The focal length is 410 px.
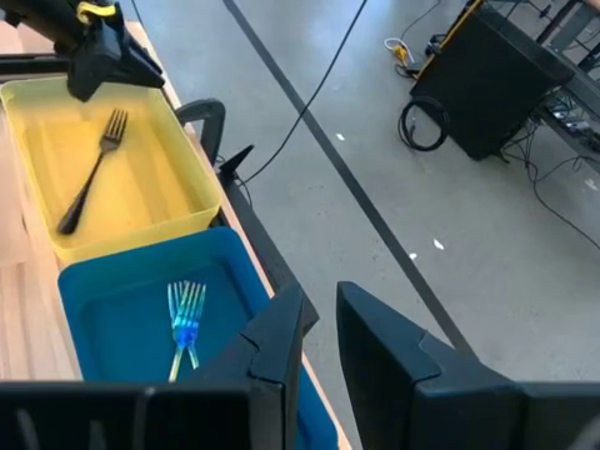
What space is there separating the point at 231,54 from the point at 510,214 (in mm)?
1700

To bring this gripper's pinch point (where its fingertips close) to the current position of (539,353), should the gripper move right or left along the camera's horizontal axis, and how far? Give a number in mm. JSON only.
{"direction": "right", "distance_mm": 973}

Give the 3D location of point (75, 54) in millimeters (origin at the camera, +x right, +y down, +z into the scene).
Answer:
(-206, -157, 363)

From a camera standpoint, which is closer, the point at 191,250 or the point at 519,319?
the point at 191,250

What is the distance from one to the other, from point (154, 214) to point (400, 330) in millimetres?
476

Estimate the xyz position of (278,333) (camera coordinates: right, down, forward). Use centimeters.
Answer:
(-0.4, 2.0, 7.4)

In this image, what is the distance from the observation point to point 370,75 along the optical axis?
249.3 cm

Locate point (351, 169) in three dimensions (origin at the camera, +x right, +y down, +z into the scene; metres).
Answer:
(0.245, -0.265, 1.952)

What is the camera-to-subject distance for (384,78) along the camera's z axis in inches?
99.36

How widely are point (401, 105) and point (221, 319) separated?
87.22 inches

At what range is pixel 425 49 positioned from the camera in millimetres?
2841

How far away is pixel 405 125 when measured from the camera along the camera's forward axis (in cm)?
223.3

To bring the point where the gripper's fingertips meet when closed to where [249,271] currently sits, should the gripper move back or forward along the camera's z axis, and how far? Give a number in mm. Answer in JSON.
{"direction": "forward", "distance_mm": 338}

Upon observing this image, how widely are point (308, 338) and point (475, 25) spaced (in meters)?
1.66

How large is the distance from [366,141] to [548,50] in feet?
3.06

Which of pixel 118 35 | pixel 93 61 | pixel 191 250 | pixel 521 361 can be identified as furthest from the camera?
pixel 521 361

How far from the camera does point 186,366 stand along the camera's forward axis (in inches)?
16.30

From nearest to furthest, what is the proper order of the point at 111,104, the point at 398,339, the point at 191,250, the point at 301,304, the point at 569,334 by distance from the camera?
the point at 398,339
the point at 301,304
the point at 191,250
the point at 111,104
the point at 569,334

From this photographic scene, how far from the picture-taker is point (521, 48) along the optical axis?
6.236 ft

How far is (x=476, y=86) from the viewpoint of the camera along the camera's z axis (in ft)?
6.83

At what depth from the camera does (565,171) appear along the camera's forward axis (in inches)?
99.85

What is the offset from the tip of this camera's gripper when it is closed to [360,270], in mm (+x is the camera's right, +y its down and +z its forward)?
(233, 163, 1518)

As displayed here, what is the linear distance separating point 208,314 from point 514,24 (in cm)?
244.0

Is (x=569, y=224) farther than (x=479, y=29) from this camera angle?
Yes

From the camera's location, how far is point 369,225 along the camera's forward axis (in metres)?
1.78

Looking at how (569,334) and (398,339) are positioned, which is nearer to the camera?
(398,339)

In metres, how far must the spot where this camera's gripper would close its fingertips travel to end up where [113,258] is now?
0.35
